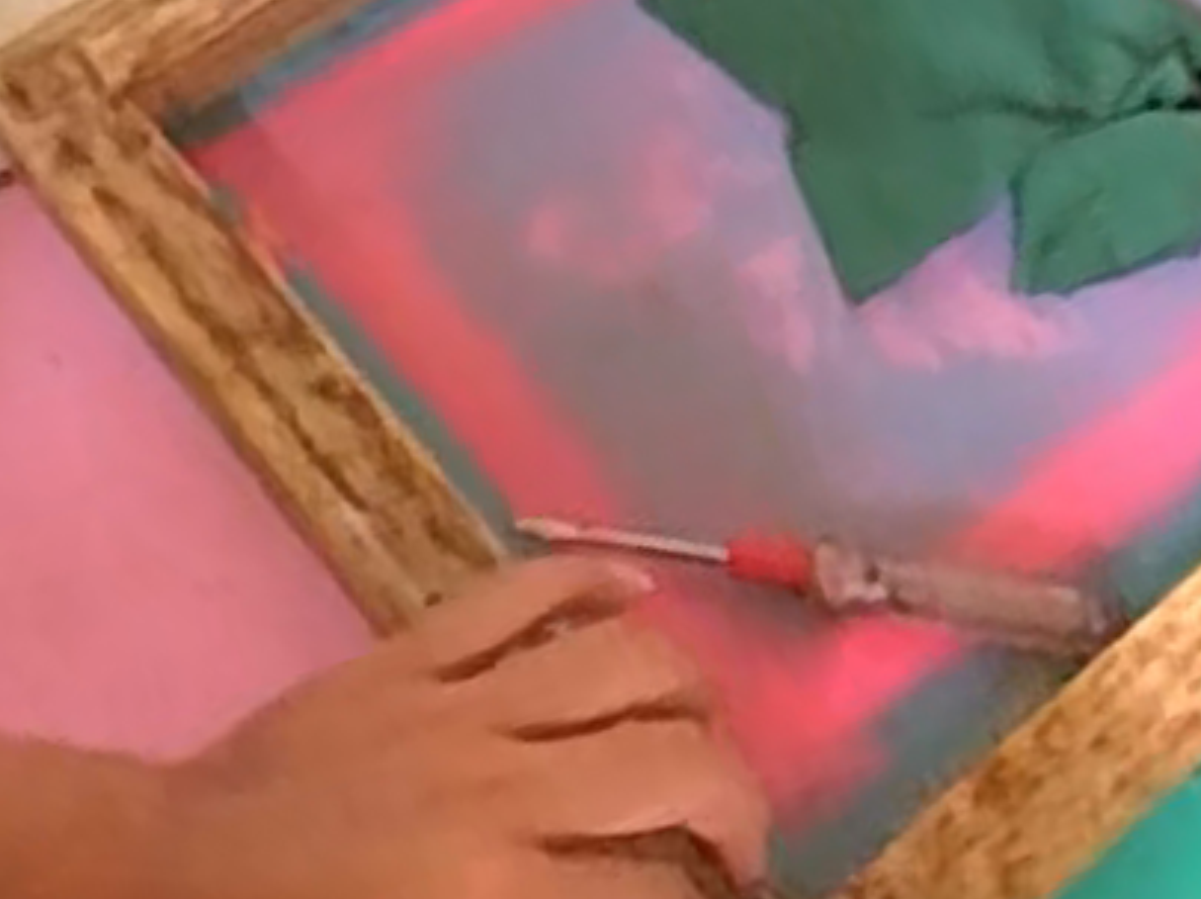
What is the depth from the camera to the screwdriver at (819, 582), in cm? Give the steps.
Edges: (518, 519), (1112, 634)
True size across the view: about 16.8 cm
Apparent size = sqrt((1112 - 518)^2 + (634 - 519)^2) = 605 px
Focal length: about 2120 px
Distance from the camera = focal length * true size / apparent size = 2120 * 16.8 / 605 = 58.9 cm
